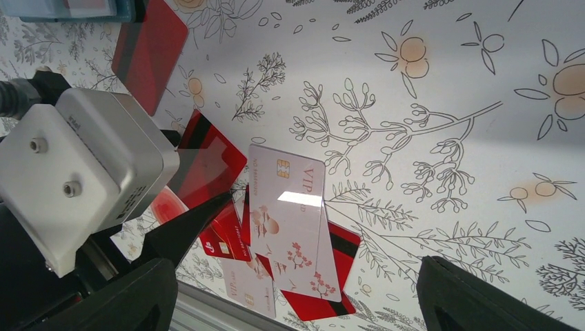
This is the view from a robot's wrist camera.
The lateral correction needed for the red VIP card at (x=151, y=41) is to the left.
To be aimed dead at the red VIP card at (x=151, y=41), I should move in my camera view up.
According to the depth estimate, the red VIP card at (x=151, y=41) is 20.4 centimeters from the camera.
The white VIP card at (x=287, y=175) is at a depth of 18.7 centimeters.
